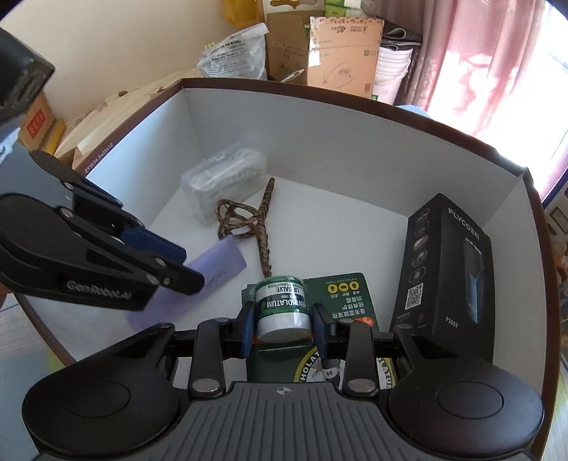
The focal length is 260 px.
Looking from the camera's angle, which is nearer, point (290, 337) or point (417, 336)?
point (417, 336)

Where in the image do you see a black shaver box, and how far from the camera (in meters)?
(447, 262), 0.153 meters

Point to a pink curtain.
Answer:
[479,53]

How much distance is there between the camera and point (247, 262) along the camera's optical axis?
0.24 meters

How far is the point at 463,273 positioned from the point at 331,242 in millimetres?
123

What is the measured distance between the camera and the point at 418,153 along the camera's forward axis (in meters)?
0.19

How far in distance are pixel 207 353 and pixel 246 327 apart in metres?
0.03

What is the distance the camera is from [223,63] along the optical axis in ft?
2.61

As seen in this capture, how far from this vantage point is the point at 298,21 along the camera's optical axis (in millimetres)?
663

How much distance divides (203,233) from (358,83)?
3.466 feet

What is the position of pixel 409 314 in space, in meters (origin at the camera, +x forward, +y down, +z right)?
(0.152, 0.044, 0.081)

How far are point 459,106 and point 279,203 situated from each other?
1.26 metres

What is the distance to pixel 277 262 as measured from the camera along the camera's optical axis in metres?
0.23

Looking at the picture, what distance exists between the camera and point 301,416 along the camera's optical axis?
0.05 metres

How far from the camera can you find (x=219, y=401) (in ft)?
0.17

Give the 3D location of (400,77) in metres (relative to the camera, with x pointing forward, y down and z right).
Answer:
(1.017, -0.820, 0.578)

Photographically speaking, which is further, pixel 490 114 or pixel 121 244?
pixel 490 114

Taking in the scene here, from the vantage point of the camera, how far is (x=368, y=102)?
0.18m

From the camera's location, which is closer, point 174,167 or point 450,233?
point 450,233

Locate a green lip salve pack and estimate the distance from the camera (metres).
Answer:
[280, 301], 0.126 metres
